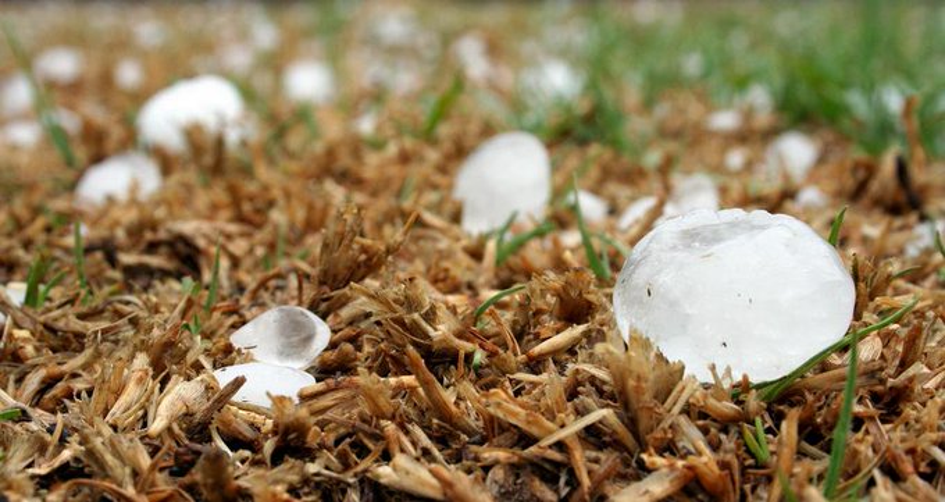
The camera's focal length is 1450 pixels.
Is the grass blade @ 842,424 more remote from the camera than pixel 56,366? no
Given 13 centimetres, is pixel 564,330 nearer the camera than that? no
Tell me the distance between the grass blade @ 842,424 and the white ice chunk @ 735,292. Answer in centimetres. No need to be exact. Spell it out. two centimetres
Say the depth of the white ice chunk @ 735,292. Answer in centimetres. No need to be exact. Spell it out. nineteen centimetres
